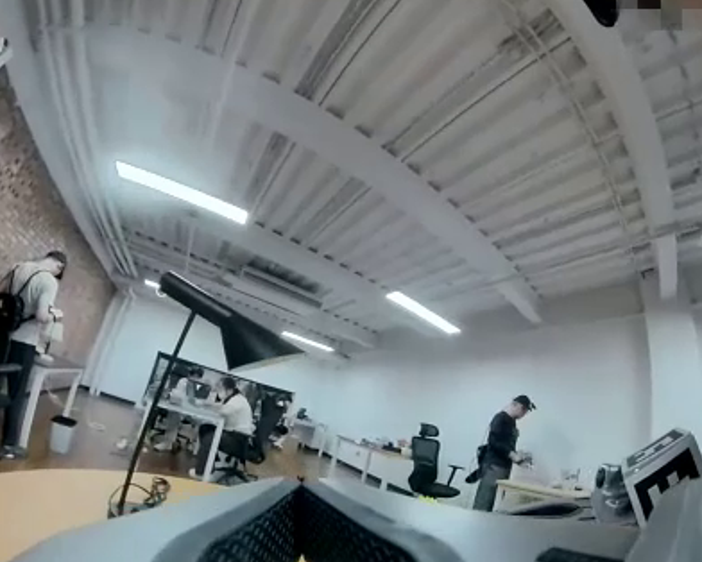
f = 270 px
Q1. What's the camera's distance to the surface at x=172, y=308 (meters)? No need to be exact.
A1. 4.5 m

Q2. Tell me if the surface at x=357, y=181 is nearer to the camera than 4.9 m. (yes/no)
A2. yes

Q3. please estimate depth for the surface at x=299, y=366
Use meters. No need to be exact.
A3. 5.5 m

